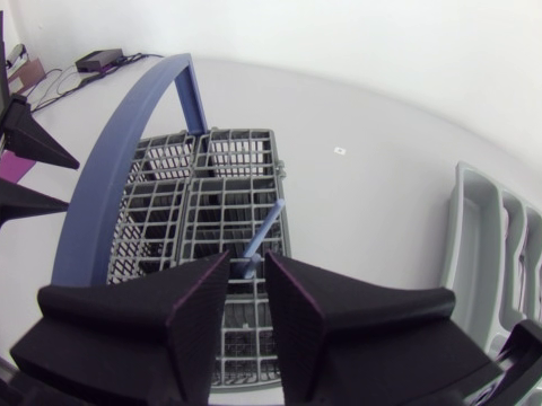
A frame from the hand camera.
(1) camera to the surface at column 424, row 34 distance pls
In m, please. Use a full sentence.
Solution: The estimated depth of the surface at column 424, row 34 from the camera is 0.394 m.
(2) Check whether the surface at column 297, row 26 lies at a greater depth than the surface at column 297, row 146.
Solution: Yep
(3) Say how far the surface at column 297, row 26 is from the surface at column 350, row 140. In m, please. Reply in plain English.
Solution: Straight-line distance, the surface at column 297, row 26 to the surface at column 350, row 140: 0.341 m.
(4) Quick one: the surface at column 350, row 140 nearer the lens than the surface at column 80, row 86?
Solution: Yep
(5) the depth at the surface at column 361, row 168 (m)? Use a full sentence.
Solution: Along the camera's viewing axis, the surface at column 361, row 168 is 0.385 m out.
